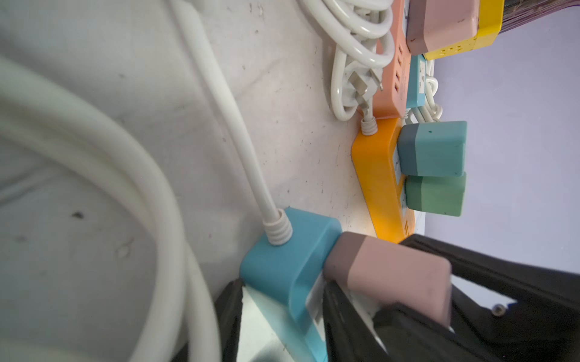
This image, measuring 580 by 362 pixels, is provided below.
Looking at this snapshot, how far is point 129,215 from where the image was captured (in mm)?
66

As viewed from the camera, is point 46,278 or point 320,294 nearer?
point 46,278

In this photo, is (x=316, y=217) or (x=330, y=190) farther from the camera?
(x=330, y=190)

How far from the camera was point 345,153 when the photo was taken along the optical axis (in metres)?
0.176

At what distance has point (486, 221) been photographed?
19.42 inches

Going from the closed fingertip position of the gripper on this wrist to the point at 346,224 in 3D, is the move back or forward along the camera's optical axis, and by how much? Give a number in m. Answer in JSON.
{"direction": "forward", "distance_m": 0.092}

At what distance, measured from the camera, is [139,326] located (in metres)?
0.071

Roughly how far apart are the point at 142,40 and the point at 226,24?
3.4 cm

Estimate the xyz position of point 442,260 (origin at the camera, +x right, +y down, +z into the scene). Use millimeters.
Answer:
(73, 36, 95)

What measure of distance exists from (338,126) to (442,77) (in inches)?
21.43

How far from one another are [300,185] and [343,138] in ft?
0.222

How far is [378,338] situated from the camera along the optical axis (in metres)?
0.093

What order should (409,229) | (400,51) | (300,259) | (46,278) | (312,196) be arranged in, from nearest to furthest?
(46,278) → (300,259) → (312,196) → (400,51) → (409,229)

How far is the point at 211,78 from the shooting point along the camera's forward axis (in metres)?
0.079

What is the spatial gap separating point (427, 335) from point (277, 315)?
0.200ft

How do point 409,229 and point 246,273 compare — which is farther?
point 409,229

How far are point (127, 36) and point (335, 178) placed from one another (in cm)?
14.3

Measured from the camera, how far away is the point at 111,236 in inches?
2.49

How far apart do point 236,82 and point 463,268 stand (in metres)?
0.136

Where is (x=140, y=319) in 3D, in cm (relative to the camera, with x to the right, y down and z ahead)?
(-5.1, 4.6, 7.1)

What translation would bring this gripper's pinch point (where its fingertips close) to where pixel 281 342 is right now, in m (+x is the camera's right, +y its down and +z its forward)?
(-0.003, 0.046, 0.032)

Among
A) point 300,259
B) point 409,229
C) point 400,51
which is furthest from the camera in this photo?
point 409,229

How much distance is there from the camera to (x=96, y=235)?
0.061 meters

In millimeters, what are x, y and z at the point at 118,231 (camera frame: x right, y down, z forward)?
(-53, 16, 65)

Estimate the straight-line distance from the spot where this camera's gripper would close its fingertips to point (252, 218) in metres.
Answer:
0.037

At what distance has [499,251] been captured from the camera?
19.14 inches

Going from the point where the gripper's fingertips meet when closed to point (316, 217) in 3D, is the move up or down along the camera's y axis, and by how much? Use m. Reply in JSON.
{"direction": "up", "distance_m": 0.031}
